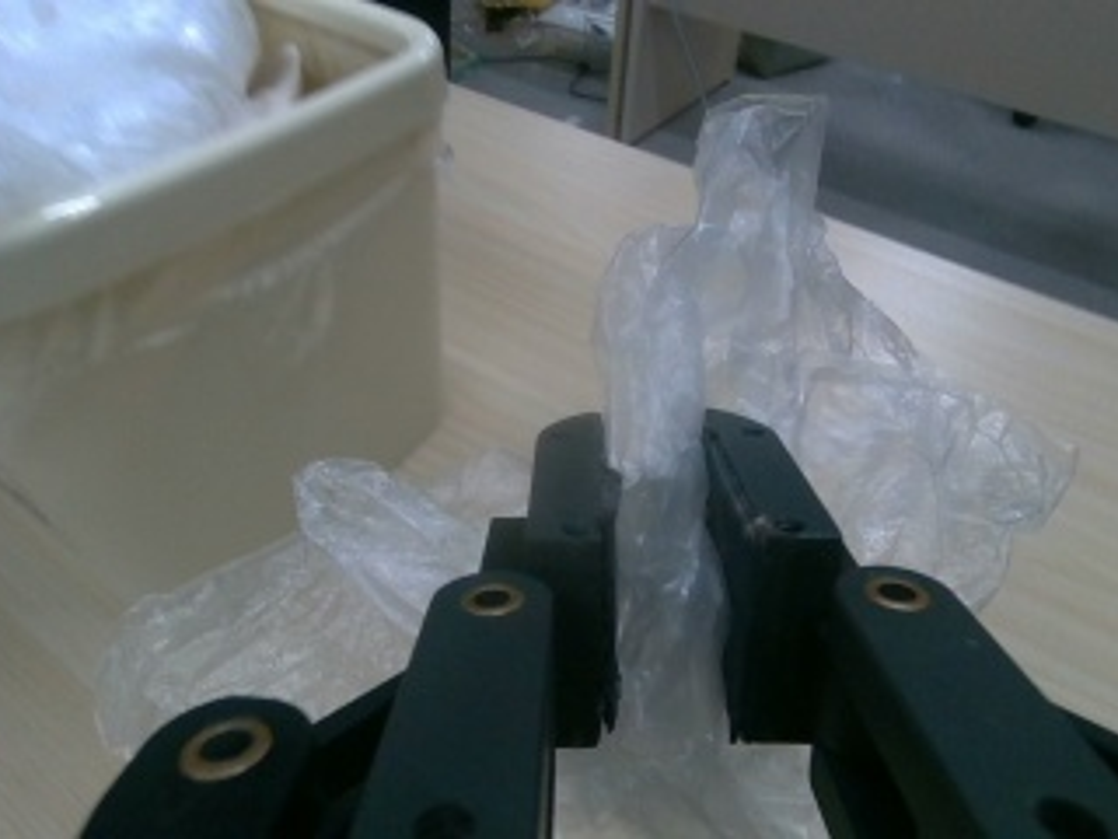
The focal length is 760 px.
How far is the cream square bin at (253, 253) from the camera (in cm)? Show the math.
True size ≈ 12.9 cm
Opposite edges: (10, 432), (431, 168)
Size in the image = √((431 - 10)² + (432 - 168)²) = 497 px
Distance = focal length × true size / size in the image = 760 × 12.9 / 497 = 19.7 cm
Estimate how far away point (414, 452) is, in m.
0.30
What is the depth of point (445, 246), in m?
0.40
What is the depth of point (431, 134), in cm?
22.5
